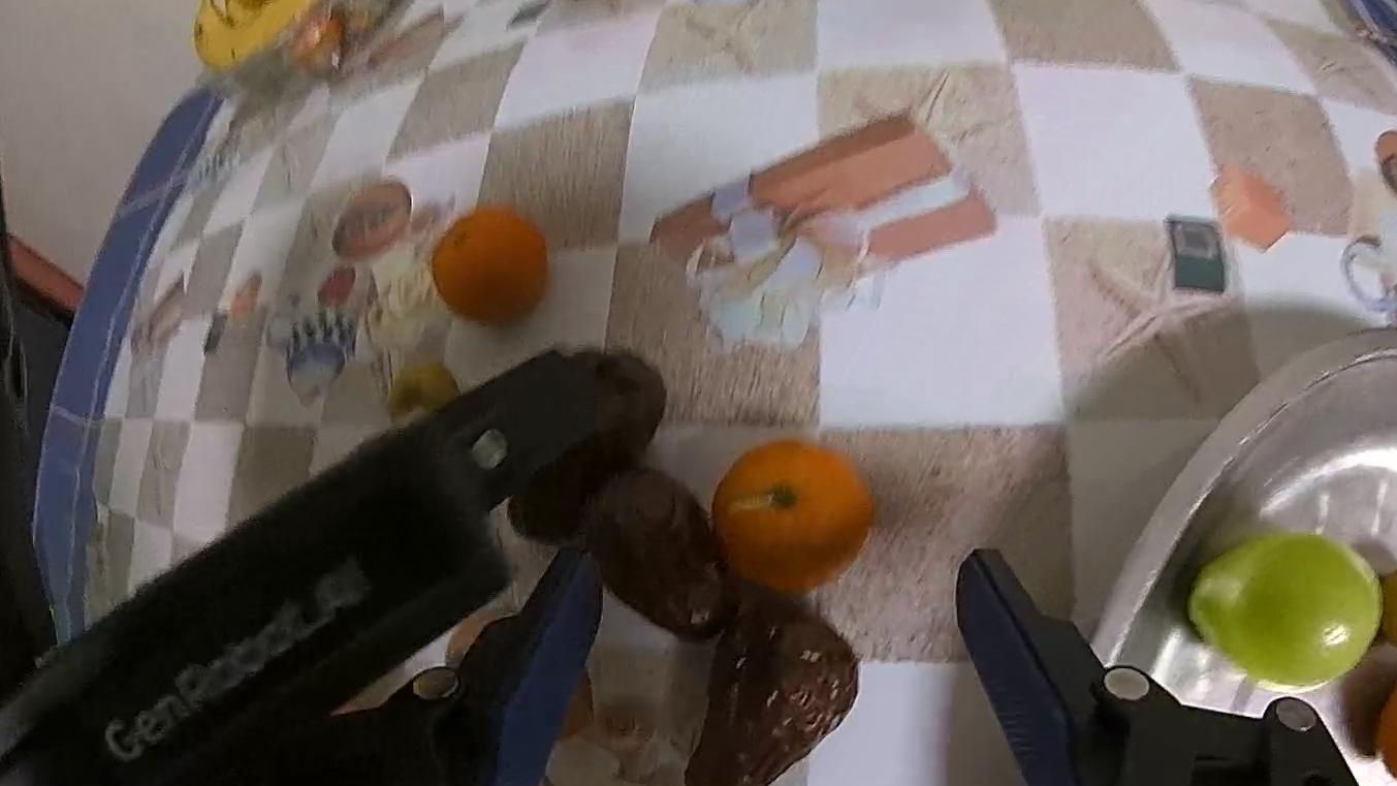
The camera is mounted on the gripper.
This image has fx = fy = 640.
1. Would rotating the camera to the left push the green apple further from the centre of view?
yes
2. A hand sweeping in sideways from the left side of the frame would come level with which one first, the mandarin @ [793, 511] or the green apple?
the mandarin
